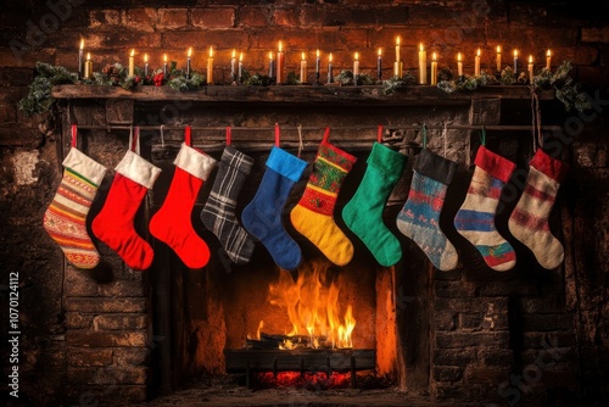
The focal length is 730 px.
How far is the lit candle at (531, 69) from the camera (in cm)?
418.0
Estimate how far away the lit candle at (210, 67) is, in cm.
414.1
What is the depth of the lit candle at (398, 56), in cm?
411.3
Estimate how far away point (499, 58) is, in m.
4.297
